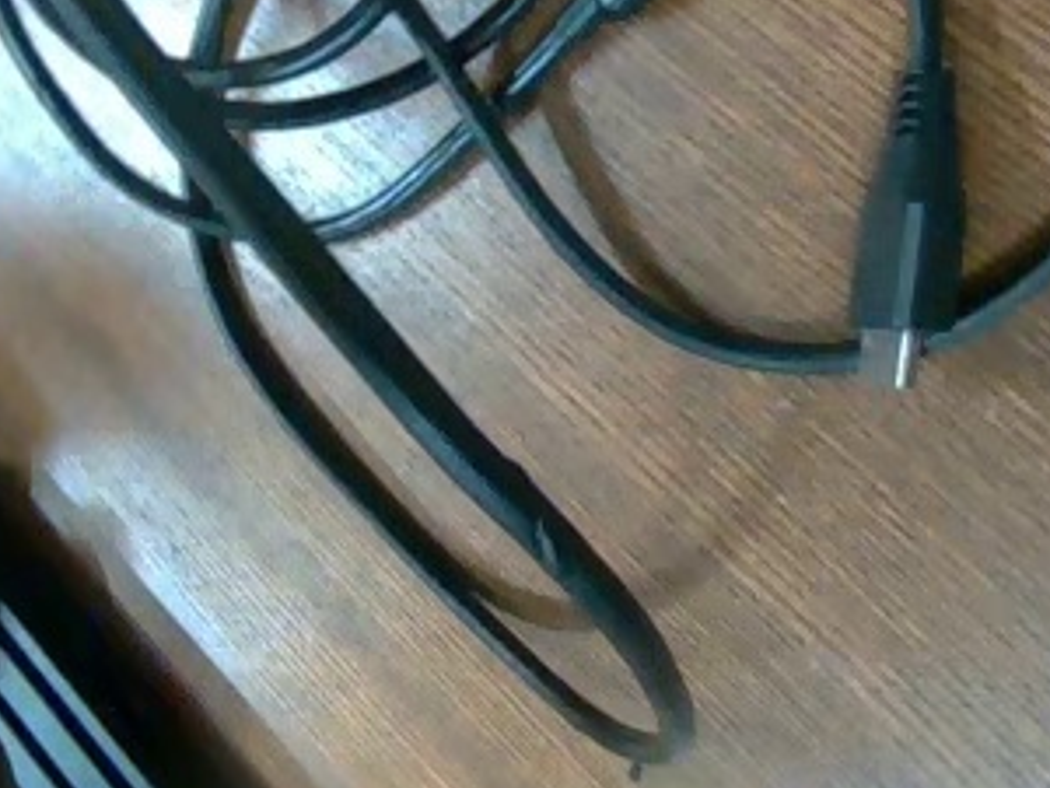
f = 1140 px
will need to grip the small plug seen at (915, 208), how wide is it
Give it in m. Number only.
0.016
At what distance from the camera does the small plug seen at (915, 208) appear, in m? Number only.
0.181
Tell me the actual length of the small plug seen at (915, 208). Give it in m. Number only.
0.052
